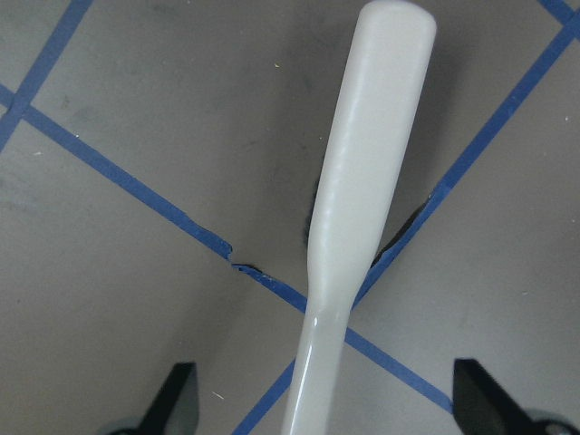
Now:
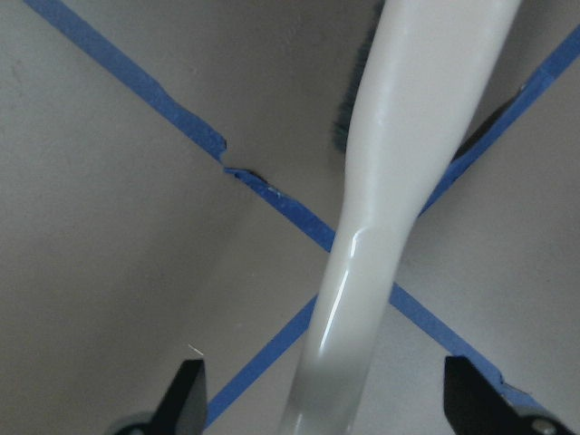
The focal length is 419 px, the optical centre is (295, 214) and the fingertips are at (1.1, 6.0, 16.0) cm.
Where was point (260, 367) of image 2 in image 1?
[266, 406]
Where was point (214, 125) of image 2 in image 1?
[223, 237]
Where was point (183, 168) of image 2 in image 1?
[202, 266]
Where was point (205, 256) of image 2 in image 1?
[221, 327]
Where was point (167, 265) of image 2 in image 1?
[194, 335]
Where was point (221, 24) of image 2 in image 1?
[224, 173]
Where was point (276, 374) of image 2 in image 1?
[279, 410]
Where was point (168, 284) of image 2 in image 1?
[195, 348]
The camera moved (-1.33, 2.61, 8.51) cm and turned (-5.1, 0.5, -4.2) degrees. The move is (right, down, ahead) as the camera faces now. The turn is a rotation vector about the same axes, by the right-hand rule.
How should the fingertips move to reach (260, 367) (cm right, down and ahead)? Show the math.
Match in image 1: (266, 406)
Lens distortion: small
With the camera's turn undone = (266, 406) rotated by (5.1, -0.5, 4.2) degrees = (251, 360)
Shift in x = 251 - 260 = -9 px, too small to triangulate
Depth ≈ 22.1 cm
Right of the camera = (x - centre x) × depth / focal length = (260 - 295) × 22.1 / 419 = -1.8 cm
Down from the camera = (y - centre y) × depth / focal length = (367 - 214) × 22.1 / 419 = 8.1 cm
Offset = (right, down, depth) - fingertips = (-1.8, 8.1, 22.1) - (1.1, 6.0, 16.0) = (-2.9, 2.1, 6.1) cm
Is that point where the fingertips would close? no
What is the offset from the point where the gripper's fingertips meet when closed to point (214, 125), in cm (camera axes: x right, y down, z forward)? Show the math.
Match in image 1: (223, 237)
Lens distortion: small
With the camera's turn undone = (223, 237) rotated by (5.1, -0.5, 4.2) degrees = (219, 194)
Shift in y = 194 - 125 = 69 px
Pixels from centre = 194 - 214 = -20 px
Depth = (focal length × move down - pixels from centre × move ahead) / shift = (419 × 2.61 - (-20) × 8.51) / 69 = (1093.59 - (-170.2)) / 69 = 1263.79 / 69 = 18.3 cm
Right of the camera = (x - centre x) × depth / focal length = (214 - 295) × 18.3 / 419 = -3.5 cm
Down from the camera = (y - centre y) × depth / focal length = (125 - 214) × 18.3 / 419 = -3.9 cm
Offset = (right, down, depth) - fingertips = (-3.5, -3.9, 18.3) - (1.1, 6.0, 16.0) = (-4.6, -9.9, 2.3) cm
Is that point where the fingertips would close? no
